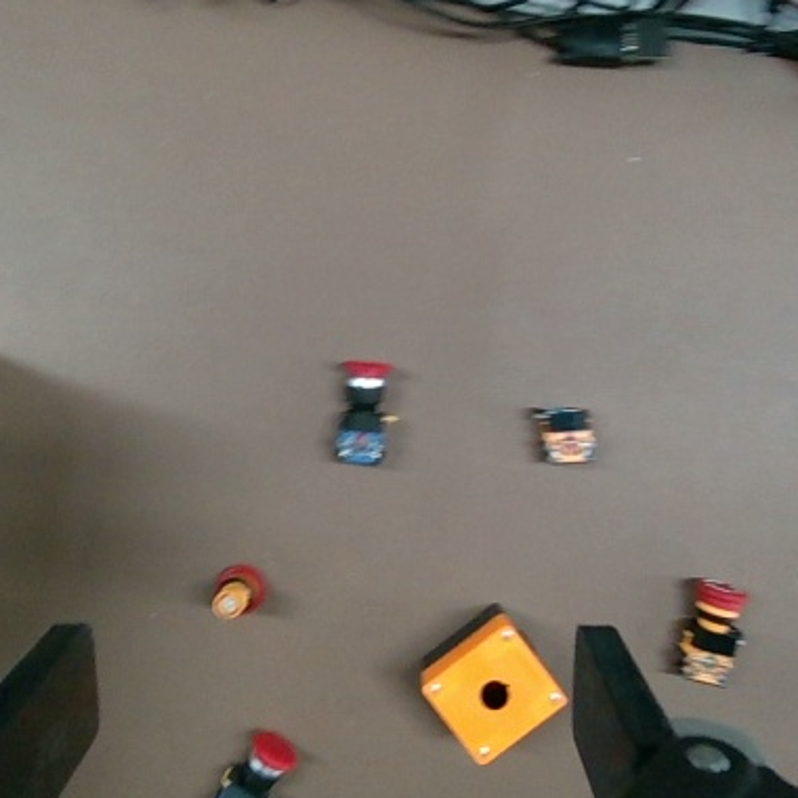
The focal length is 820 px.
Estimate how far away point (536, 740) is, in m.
0.64
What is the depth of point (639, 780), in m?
0.11
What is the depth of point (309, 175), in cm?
64.9
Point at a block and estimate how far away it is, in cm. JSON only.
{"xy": [488, 685], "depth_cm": 58.6}
